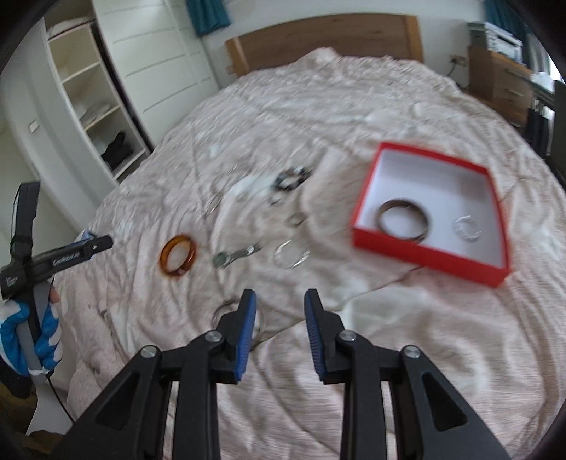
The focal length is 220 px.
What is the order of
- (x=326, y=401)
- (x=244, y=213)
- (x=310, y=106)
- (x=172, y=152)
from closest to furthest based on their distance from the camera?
(x=326, y=401) < (x=244, y=213) < (x=310, y=106) < (x=172, y=152)

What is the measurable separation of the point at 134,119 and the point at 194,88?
632 millimetres

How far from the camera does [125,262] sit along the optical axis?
1.158 feet

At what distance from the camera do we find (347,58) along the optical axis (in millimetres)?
964

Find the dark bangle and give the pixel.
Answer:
(404, 220)

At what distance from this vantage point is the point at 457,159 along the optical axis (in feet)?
0.814

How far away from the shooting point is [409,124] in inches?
16.51

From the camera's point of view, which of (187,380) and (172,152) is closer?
(187,380)

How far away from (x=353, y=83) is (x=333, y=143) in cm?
63.1

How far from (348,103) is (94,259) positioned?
87.4 centimetres

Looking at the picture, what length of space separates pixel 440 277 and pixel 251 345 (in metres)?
0.219

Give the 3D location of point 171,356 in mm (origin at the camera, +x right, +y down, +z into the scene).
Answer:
(-39, 43, 63)

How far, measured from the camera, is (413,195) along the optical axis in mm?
272

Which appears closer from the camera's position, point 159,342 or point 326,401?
point 326,401

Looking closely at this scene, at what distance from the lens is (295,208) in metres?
0.306

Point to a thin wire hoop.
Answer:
[221, 308]

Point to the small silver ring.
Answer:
(468, 229)

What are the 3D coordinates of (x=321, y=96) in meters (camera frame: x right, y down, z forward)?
(0.155, -0.528, 0.675)

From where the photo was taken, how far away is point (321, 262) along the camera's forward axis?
24.0 cm

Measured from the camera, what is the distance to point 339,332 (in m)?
0.076
